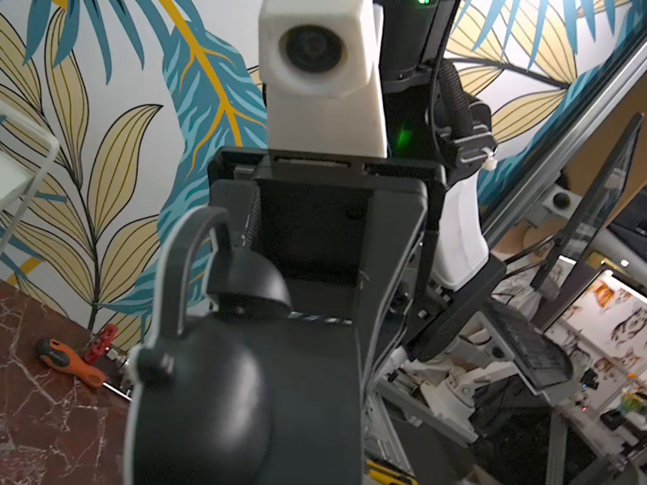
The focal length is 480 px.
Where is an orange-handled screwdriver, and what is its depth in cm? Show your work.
Pixel: (58, 354)
Edges: (37, 345), (105, 379)
Size in the image = sqrt((105 - 37)^2 + (379 - 345)^2) = 76 px
Actual size ≈ 10.0 cm
Depth = focal length * actual size / size in the image = 480 * 10.0 / 76 = 63.2 cm
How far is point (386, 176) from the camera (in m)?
0.199
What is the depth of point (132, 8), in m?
0.645
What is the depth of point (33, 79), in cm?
67.0
